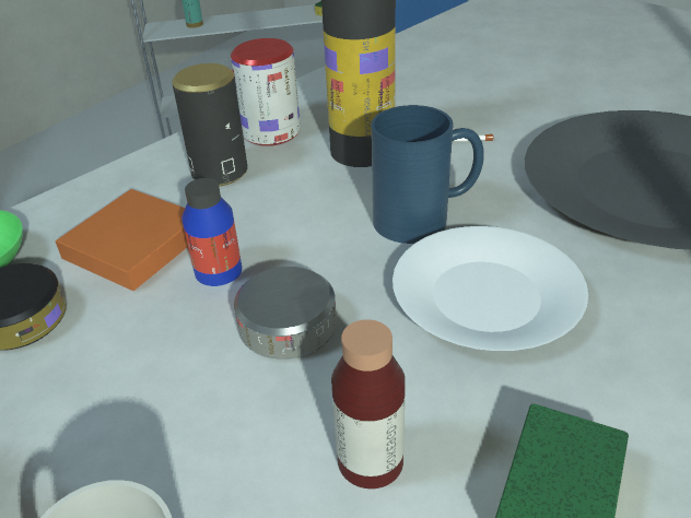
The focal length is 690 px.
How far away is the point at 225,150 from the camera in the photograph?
2.437 ft

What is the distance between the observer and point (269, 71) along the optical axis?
77.5 cm

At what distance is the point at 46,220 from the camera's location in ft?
2.405

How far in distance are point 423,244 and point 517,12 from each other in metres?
0.667

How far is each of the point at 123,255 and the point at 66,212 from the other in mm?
151

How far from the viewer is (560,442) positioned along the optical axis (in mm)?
454

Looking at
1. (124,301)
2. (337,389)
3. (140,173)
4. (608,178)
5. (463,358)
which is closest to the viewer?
(337,389)

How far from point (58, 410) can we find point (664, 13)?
1.054 metres

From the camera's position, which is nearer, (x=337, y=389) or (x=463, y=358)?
(x=337, y=389)

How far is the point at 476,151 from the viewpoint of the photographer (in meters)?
0.668

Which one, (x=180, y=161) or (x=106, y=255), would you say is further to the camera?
(x=180, y=161)

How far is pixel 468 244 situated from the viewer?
0.651 meters

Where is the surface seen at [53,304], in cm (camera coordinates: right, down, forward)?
(-25.6, 4.0, 58.6)

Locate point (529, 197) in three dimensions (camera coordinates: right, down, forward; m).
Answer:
(0.191, -0.064, 0.729)

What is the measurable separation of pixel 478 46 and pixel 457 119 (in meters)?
0.235

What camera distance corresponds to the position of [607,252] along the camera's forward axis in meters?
0.653

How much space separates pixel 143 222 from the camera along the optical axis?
0.680m

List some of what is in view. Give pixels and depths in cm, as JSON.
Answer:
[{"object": "can", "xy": [267, 91], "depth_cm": 78.9}, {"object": "plate", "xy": [490, 289], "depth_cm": 61.3}]
